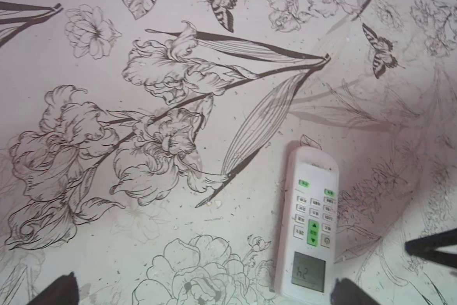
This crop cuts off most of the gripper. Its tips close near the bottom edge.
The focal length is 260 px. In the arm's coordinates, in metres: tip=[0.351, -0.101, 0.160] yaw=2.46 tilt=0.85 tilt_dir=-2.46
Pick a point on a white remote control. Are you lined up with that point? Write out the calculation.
White remote control: at (304, 279)
Going straight down, the gripper lands at: (161, 270)
Gap right in the image ≈ 0.135 m
Gap up in the image ≈ -0.010 m
Image right, in the arm's axes = (cos(yaw), sin(yaw)) = (cos(2.46), sin(2.46)) = (-0.777, 0.630)
Image up, in the arm's axes = (-sin(yaw), cos(yaw)) = (-0.630, -0.777)
Move = gap right × image right + gap up × image up = 0.135 × (-0.777, 0.630) + (-0.010) × (-0.630, -0.777) = (-0.099, 0.093) m
Goal = tip + move = (0.351, -0.101) + (-0.099, 0.093) = (0.252, -0.008) m
Distance to move = √((-0.099)² + 0.093²) = 0.136 m
Lined up (within 0.02 m)? 0.136 ≥ 0.02, so no
